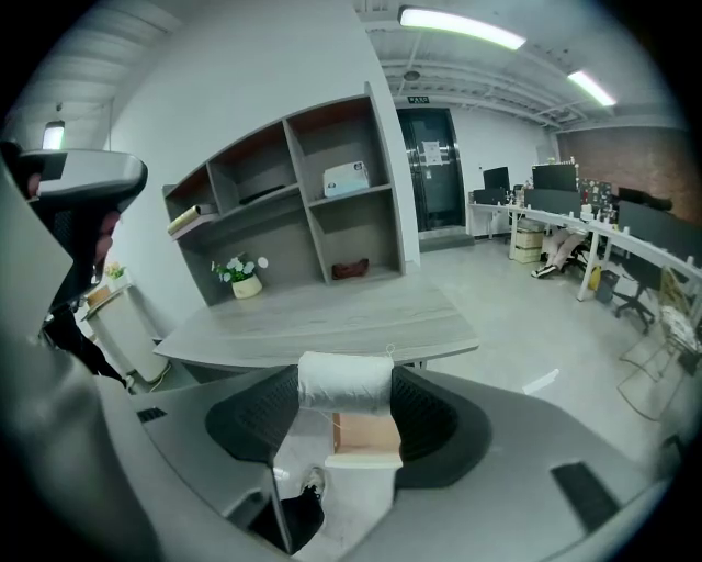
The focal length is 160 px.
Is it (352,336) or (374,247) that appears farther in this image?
(374,247)

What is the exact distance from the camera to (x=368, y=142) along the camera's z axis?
310 mm

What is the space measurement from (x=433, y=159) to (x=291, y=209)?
2.072 metres

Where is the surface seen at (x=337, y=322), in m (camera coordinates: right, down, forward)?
(-0.024, 0.062, 0.265)

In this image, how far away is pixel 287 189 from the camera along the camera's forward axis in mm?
299

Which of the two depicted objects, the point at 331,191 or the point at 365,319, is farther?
the point at 331,191

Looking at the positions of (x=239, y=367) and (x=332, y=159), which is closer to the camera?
(x=239, y=367)

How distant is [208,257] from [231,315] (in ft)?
0.878

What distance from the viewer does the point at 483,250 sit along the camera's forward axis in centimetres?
152.1

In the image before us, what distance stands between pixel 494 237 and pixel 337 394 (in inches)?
104.18

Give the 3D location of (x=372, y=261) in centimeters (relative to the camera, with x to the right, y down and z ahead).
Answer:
(5.6, -6.3, 43.9)

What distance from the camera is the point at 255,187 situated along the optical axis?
368 millimetres

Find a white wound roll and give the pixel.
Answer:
(344,382)

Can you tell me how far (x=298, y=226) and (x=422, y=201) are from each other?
191.6 cm

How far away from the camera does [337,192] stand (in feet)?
1.039

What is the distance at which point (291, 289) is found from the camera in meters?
0.437

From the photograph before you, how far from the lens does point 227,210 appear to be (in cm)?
33.7

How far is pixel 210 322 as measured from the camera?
35.6 cm
